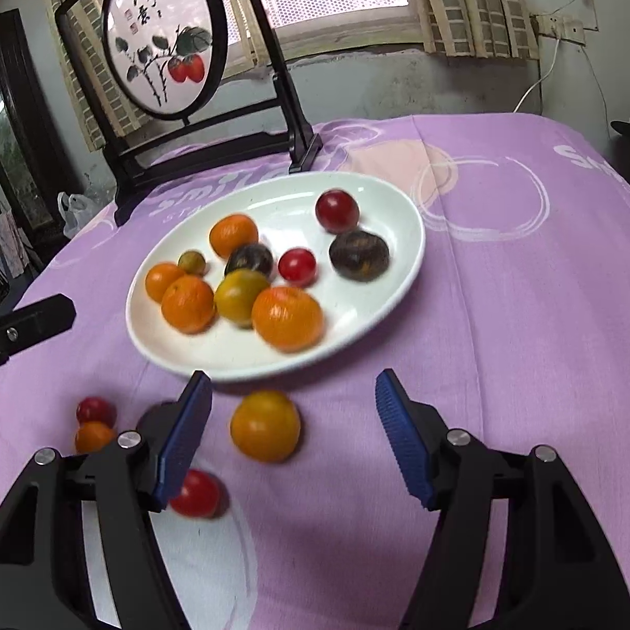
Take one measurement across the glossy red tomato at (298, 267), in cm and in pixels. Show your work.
Actual size ~ 2.8 cm
Endpoints: (278, 267), (316, 267)
Apparent size = 316 - 278 = 38 px
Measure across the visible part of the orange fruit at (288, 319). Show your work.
Actual size ~ 4.3 cm
Endpoints: (252, 319), (323, 319)
Apparent size = 323 - 252 = 71 px
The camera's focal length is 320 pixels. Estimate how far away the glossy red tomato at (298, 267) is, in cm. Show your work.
Depth = focal length * actual size / apparent size = 320 * 2.8 / 38 = 23.6 cm
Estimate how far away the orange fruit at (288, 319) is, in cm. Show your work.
Depth = focal length * actual size / apparent size = 320 * 4.3 / 71 = 19.4 cm
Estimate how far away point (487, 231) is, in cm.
22.5
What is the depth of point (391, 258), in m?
0.233
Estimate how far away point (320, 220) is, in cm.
27.6
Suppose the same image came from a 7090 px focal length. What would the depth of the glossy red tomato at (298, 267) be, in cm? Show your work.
Depth = focal length * actual size / apparent size = 7090 * 2.8 / 38 = 522.4 cm
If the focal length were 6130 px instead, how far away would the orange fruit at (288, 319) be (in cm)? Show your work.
Depth = focal length * actual size / apparent size = 6130 * 4.3 / 71 = 371.3 cm
